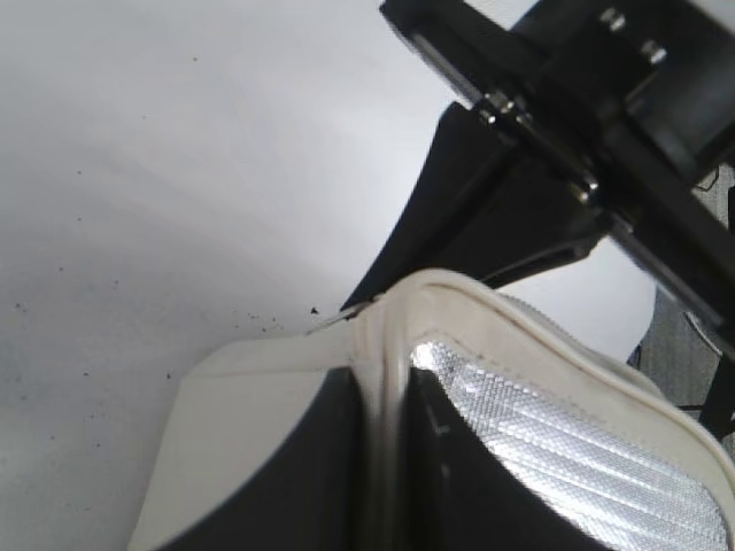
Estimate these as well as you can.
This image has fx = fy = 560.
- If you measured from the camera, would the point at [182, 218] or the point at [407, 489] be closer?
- the point at [407, 489]
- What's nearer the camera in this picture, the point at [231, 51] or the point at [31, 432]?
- the point at [31, 432]
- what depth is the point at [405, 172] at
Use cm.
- 30.3 cm
